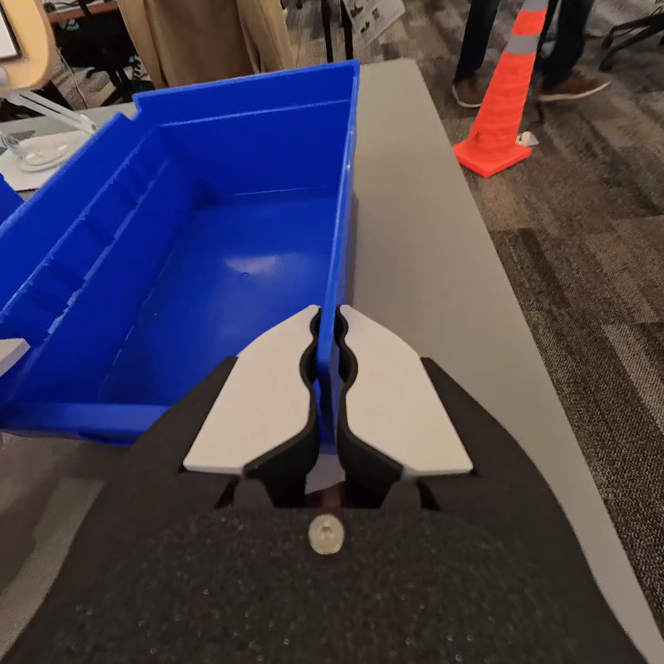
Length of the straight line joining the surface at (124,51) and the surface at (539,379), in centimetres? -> 316
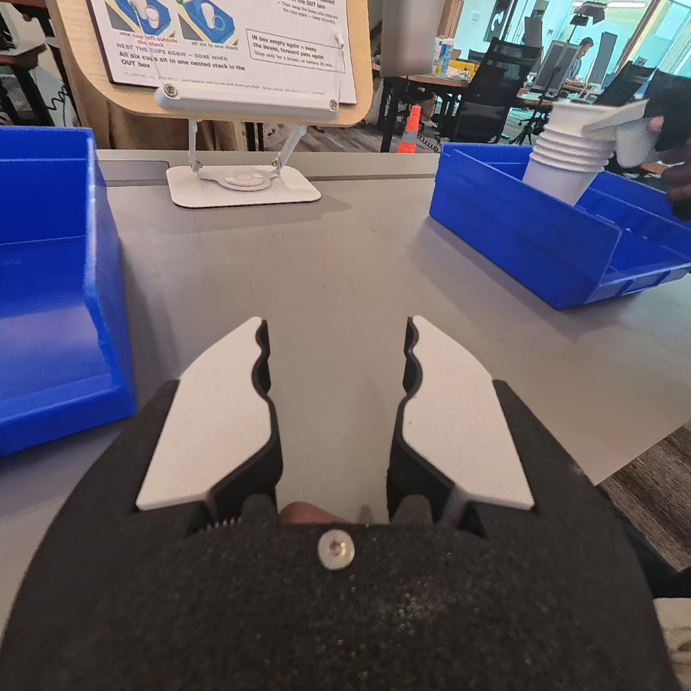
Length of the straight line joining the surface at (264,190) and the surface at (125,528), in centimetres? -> 53
